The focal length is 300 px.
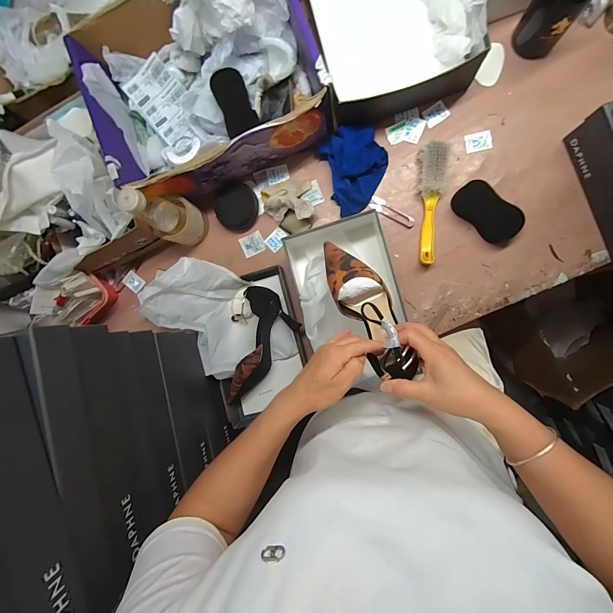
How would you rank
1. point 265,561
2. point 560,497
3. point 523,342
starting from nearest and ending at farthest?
point 265,561
point 560,497
point 523,342

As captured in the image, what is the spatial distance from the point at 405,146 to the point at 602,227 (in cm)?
38.5

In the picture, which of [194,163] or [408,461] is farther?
[194,163]

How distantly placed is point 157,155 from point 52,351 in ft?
1.580

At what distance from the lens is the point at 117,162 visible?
54.3 centimetres

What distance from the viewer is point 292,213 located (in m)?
0.623

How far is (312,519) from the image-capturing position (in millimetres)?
242

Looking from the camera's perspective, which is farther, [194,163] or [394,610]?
[194,163]

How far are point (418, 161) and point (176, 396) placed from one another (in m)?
0.620

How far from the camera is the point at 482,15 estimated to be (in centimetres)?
48.2

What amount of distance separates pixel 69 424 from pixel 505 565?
38.9 cm

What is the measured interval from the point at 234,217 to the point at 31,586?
1.884 feet

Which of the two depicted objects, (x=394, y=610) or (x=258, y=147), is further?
(x=258, y=147)

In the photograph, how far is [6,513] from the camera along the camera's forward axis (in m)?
0.242

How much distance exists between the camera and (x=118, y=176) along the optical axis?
54.0 cm

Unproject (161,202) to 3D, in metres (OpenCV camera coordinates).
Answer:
(-0.279, -0.201, 0.582)

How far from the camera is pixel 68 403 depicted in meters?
0.309

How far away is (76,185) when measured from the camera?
1.685ft

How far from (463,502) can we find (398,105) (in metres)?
0.653

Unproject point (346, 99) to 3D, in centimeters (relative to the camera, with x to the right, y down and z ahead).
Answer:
(7.0, -36.1, 52.7)

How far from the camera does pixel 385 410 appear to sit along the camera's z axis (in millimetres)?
428

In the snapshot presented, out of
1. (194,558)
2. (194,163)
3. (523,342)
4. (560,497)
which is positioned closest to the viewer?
(194,558)

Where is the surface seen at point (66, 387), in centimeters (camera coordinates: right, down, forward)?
(-24.7, 8.4, 31.1)
